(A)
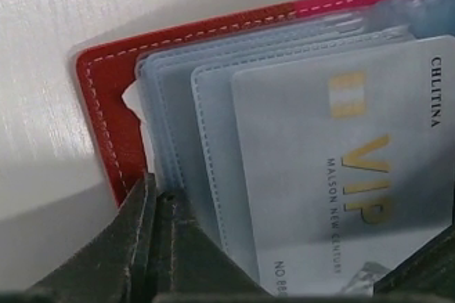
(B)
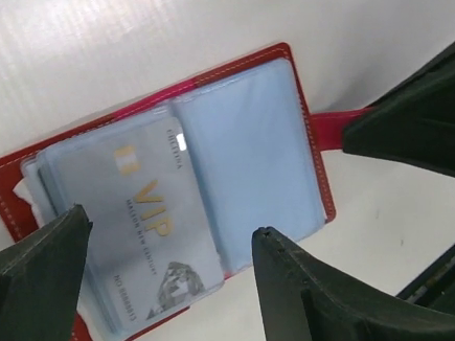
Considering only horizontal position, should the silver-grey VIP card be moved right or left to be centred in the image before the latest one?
left
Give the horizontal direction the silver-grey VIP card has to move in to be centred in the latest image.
right
